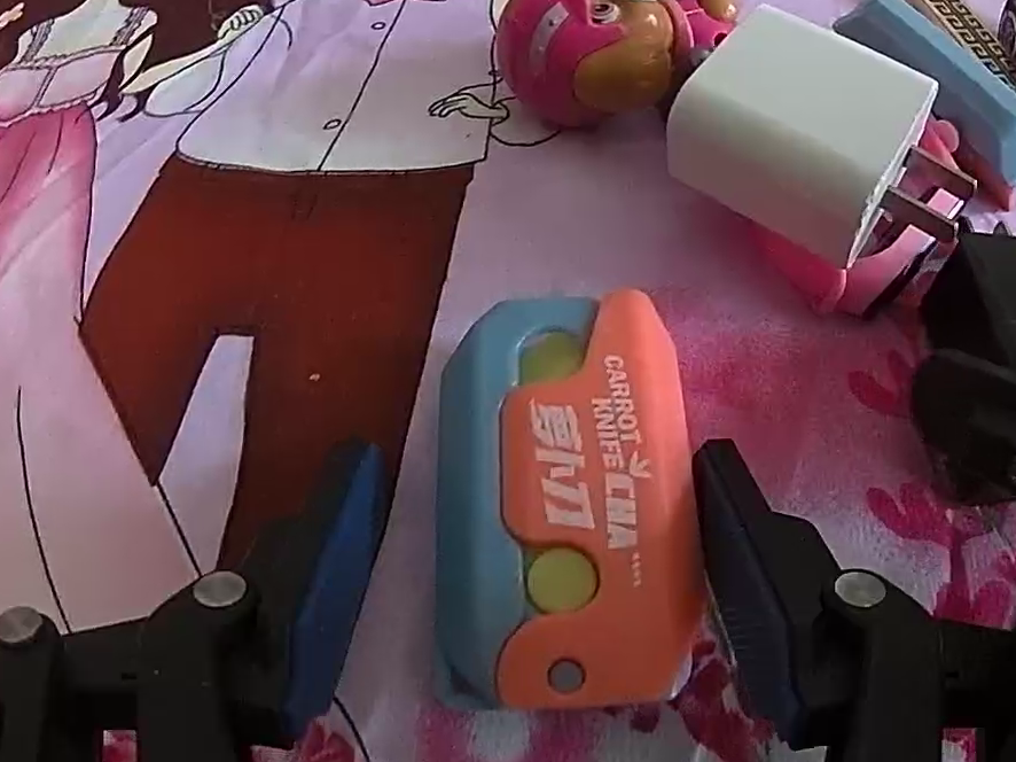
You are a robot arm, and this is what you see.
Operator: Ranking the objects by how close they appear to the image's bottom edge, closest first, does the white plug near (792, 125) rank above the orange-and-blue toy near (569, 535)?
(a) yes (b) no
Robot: (b) no
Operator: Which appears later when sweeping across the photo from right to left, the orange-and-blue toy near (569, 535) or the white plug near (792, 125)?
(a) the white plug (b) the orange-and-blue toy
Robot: (b) the orange-and-blue toy
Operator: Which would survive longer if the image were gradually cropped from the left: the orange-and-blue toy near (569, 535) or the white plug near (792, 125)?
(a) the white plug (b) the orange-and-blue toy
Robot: (a) the white plug
